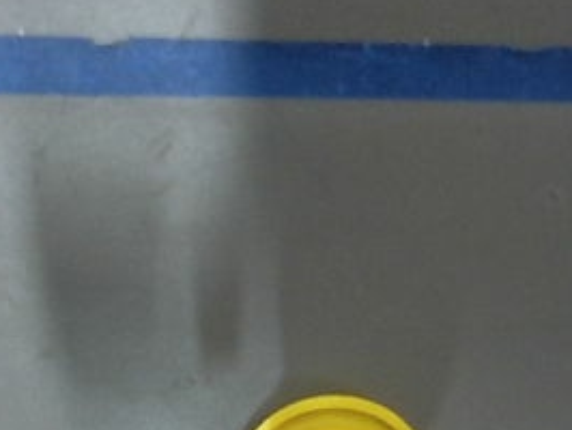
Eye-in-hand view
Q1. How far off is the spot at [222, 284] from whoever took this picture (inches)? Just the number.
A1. 7.3

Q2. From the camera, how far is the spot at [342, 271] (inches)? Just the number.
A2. 7.3

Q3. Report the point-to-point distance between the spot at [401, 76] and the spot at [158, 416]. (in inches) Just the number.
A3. 3.1

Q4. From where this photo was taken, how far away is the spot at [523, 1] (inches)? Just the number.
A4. 6.8

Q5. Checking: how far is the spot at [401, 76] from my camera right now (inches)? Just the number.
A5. 6.9

